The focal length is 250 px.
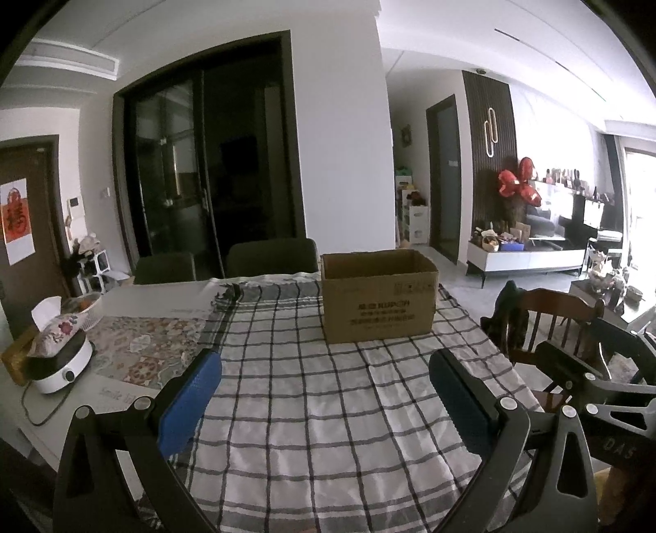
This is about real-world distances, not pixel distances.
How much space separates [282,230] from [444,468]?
5.685ft

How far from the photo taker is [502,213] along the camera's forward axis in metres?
2.274

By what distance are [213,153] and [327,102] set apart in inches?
34.99

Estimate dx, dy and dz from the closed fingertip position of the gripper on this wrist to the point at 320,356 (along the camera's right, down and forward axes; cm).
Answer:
(-0.9, 12.1, 36.0)

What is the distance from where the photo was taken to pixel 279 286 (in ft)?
2.703

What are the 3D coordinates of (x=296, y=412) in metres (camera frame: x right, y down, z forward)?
(-0.046, 0.213, 0.361)

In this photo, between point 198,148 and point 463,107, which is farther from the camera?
point 463,107

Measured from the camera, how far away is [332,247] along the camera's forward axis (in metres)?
1.686

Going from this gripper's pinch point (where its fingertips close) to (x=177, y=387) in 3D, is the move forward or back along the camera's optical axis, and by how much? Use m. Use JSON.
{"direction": "back", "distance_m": 0.054}

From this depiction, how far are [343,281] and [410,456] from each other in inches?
12.49

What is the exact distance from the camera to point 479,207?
2.287m

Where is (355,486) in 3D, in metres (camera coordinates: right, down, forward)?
(0.038, 0.259, 0.234)

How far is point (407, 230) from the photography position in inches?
146.20

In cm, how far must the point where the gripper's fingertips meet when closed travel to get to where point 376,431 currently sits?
27.3

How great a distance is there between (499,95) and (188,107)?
3095mm

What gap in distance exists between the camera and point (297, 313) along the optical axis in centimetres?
65.6

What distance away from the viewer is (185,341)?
1.818 ft

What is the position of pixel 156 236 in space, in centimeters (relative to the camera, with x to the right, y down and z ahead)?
(-141.4, -35.8, 175.9)

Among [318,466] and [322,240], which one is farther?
[322,240]

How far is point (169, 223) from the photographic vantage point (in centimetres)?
172.3

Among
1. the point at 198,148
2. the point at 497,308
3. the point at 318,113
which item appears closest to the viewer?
the point at 497,308

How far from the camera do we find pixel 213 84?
1.335 metres

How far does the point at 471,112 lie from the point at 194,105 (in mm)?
2590

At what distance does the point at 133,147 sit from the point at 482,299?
3353mm

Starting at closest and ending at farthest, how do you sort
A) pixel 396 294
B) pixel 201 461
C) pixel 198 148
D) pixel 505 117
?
1. pixel 201 461
2. pixel 396 294
3. pixel 198 148
4. pixel 505 117

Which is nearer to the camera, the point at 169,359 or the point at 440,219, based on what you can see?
the point at 169,359

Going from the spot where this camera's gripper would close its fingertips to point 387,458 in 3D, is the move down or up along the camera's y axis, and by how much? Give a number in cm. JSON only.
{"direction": "down", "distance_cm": 20.5}
